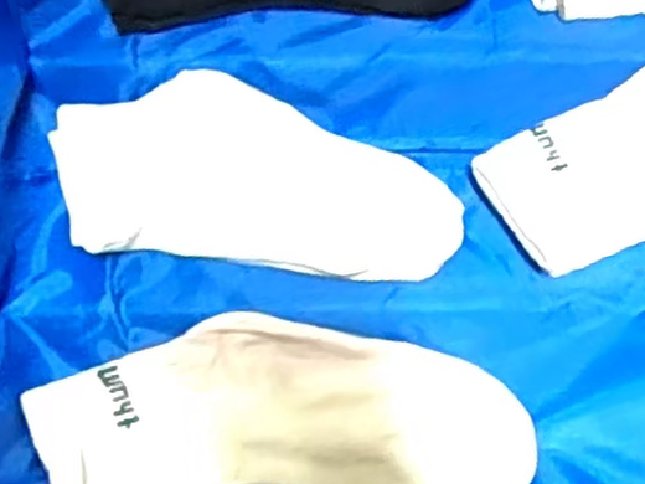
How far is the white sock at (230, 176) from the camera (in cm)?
46.5
